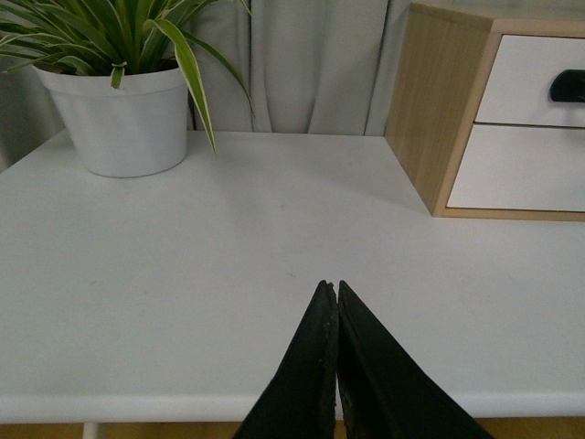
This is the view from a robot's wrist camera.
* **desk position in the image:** x=228, y=237
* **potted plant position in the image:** x=124, y=115
